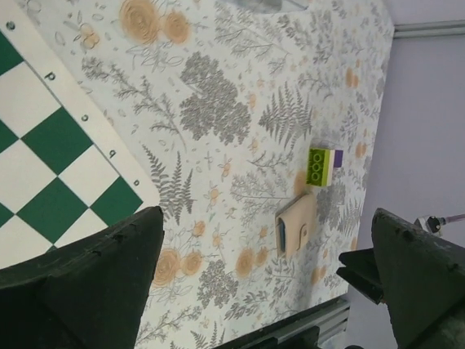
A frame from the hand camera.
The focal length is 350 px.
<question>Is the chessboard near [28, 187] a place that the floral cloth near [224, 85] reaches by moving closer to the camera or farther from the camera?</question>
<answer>Closer.</answer>
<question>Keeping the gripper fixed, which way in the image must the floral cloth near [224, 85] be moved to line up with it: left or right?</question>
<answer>Right.</answer>
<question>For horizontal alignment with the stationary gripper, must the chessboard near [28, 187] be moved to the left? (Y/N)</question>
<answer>N.</answer>
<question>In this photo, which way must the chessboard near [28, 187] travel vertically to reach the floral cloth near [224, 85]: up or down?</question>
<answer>Up.</answer>
